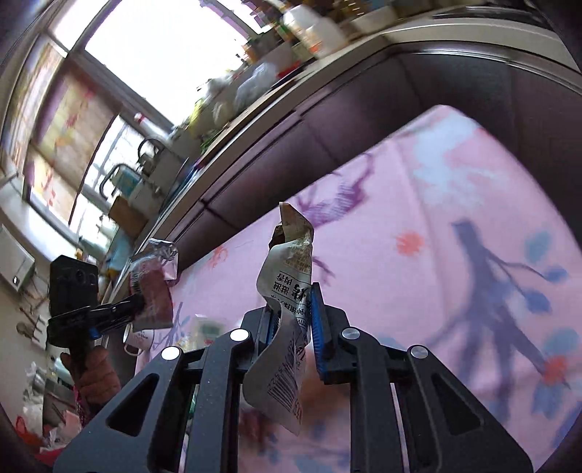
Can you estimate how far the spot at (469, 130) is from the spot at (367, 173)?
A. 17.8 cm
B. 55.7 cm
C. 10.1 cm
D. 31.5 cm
A
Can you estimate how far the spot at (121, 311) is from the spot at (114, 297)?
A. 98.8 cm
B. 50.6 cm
A
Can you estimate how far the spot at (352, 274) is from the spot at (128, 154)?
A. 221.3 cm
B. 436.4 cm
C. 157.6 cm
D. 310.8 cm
C
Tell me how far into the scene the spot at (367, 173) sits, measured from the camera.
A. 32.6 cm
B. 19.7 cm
A
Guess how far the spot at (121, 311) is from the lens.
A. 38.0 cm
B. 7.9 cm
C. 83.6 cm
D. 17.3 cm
D
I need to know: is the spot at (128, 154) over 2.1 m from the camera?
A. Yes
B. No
B
